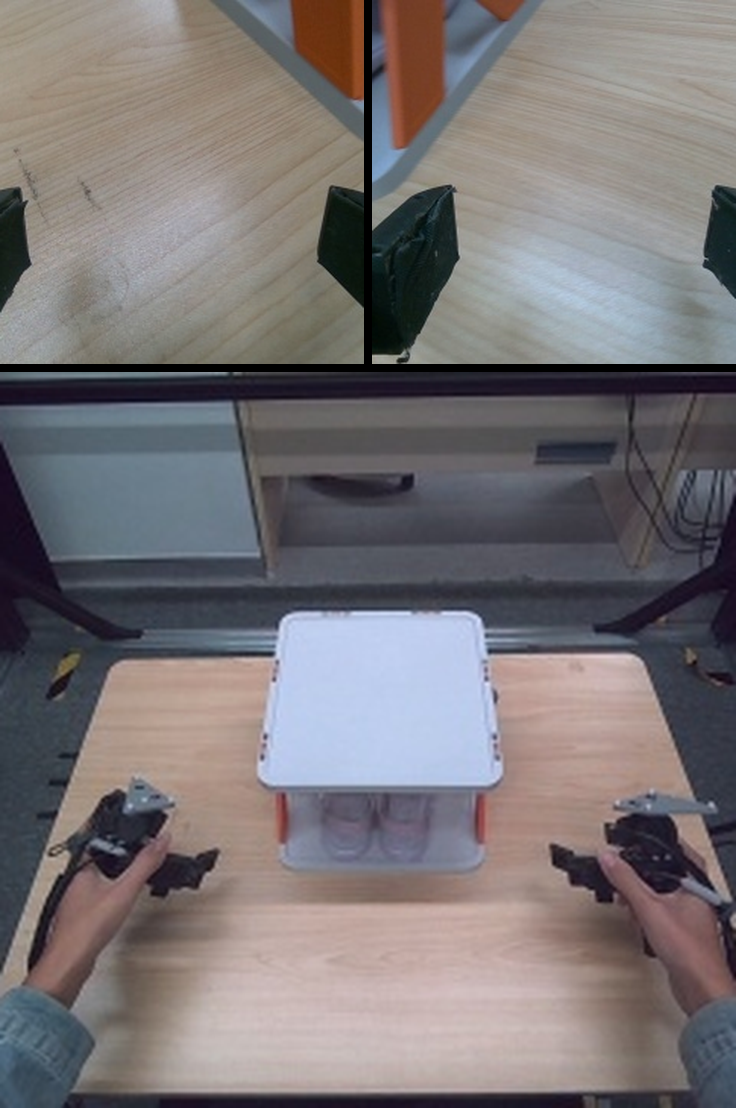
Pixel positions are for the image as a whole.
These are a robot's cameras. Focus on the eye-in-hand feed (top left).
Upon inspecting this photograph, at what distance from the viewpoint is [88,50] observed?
17.6cm

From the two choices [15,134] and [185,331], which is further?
[15,134]

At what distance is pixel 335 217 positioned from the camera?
3.72 inches

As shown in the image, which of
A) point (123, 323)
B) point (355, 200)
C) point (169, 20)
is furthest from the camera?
point (169, 20)

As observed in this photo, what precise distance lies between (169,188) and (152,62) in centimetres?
7.3

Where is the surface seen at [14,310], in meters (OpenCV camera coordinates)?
(-0.064, 0.049, 0.118)

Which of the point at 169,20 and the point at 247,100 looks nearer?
the point at 247,100

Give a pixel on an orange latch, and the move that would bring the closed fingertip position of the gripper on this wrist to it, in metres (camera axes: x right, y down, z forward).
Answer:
[334, 41], offset (0.069, -0.066, 0.034)

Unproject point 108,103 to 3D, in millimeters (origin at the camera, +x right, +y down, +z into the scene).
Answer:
(-37, -39, 162)

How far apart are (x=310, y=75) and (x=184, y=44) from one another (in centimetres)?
6.6

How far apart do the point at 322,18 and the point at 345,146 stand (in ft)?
0.18

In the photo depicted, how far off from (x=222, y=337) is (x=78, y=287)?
5.7 centimetres

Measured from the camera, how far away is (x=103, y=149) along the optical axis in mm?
151

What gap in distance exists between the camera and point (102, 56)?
0.17m

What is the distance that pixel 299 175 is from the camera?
152 mm

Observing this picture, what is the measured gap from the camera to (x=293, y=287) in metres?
0.13

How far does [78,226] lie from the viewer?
13.4cm

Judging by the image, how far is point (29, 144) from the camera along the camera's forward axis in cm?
14.9
